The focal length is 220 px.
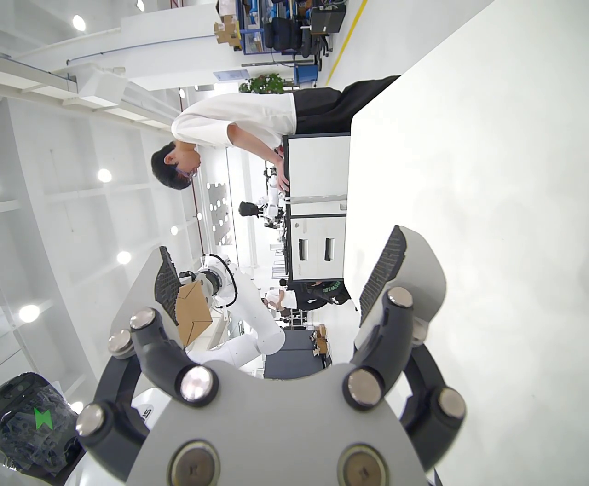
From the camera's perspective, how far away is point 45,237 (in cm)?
490.2

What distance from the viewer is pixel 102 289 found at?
6.22m

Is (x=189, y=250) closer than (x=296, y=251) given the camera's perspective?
No

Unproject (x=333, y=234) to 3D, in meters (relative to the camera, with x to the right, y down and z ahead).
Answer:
(0.238, -0.014, 1.072)

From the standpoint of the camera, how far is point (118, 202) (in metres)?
6.44

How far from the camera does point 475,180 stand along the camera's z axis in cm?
23.7

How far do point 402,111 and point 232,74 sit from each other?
676.4 centimetres

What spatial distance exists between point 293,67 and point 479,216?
5687 mm

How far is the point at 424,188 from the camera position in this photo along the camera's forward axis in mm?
337

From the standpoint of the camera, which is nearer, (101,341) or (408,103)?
(408,103)

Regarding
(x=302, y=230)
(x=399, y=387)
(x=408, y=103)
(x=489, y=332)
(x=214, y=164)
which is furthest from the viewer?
(x=214, y=164)

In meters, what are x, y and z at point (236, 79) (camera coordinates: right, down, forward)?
(-1.284, -4.262, 5.739)

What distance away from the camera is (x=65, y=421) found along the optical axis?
17.19 inches

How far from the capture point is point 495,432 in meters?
0.20

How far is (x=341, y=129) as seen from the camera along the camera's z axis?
3.351 feet

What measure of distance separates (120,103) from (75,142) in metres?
1.63

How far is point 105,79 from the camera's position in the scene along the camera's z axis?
4.92 m

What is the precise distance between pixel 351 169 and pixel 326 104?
519 millimetres

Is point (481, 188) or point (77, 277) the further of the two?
point (77, 277)

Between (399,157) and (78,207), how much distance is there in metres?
7.73

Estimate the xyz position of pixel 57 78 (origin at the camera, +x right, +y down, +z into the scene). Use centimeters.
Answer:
(-516.8, -366.6, 453.8)

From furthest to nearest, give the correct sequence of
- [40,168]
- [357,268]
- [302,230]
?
1. [40,168]
2. [302,230]
3. [357,268]

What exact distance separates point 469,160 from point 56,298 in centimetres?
780.2
